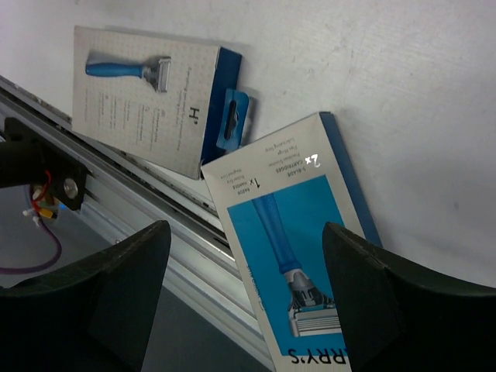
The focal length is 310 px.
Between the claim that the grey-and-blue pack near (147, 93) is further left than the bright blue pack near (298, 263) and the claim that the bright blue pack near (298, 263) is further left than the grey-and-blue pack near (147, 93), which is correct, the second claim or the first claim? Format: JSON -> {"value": "the first claim"}
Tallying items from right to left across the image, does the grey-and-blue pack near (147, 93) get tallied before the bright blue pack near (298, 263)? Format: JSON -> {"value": "no"}
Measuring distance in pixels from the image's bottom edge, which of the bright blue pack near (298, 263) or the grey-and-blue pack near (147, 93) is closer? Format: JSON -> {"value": "the bright blue pack"}
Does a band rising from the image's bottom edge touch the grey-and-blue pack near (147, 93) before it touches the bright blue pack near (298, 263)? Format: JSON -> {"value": "no"}
